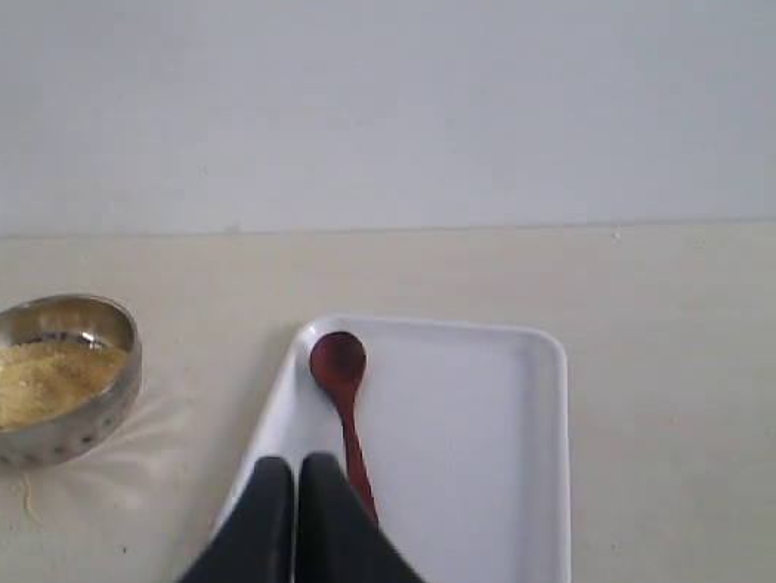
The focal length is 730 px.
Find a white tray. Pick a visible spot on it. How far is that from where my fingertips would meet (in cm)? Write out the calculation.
Where the fingertips would meet: at (296, 505), depth ≈ 12.0 cm
White tray: at (461, 403), depth ≈ 50.1 cm
Ahead = object depth - fingertip depth = 50.1 - 12.0 = 38.1 cm
Right of the fingertips ≈ 11.2 cm
Down from the fingertips ≈ 3.1 cm
Total distance = √(ahead² + right² + down²) = √(38.1² + 11.2² + 3.1²) = 39.8 cm
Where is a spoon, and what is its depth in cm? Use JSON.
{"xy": [337, 357], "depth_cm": 53.6}
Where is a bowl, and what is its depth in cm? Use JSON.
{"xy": [87, 320], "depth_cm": 54.0}
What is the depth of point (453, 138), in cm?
61.5
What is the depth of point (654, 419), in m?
0.47
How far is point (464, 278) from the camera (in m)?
0.61
